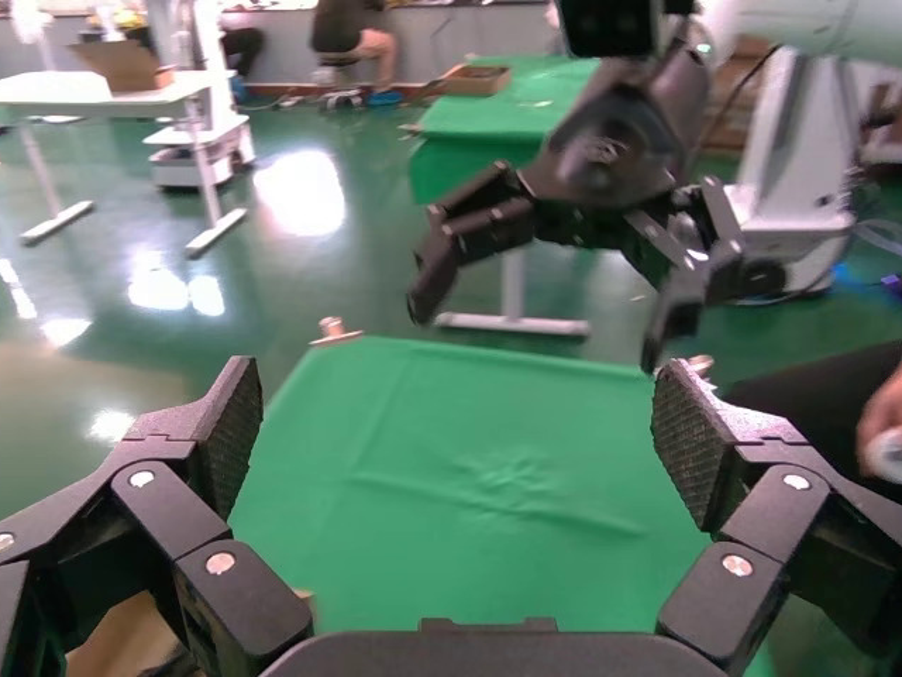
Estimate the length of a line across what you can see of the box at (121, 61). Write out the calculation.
Physical size ~ 22.2 cm
Opposite edges: (121, 41), (121, 92)
Size in the image = 92 - 41 = 51 px
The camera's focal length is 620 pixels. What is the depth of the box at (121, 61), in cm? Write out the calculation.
Depth = focal length * physical size / size in the image = 620 * 22.2 / 51 = 269.9 cm
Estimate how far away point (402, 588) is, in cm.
61.3
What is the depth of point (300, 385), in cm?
89.0
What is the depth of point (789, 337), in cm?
218.6
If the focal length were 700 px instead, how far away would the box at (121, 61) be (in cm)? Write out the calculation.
Depth = focal length * physical size / size in the image = 700 * 22.2 / 51 = 304.7 cm
